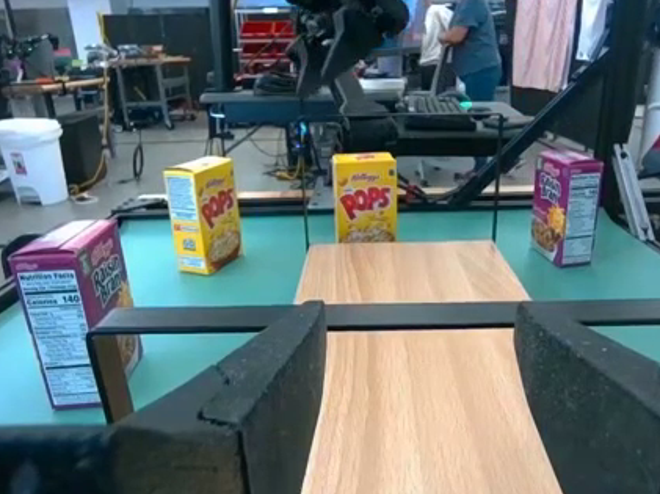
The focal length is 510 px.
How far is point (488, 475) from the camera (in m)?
0.255
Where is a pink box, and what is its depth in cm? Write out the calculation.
Position in the image: (66, 331)
Endpoints: (60, 226), (98, 405)
Size in pixels = √((98 − 60)² + (405 − 226)²) = 183 px
Real size ≈ 13.3 cm
Depth = focal length × real size / size in pixels = 510 × 13.3 / 183 = 37.1 cm
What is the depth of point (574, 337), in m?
0.084
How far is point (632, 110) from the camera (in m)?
0.708
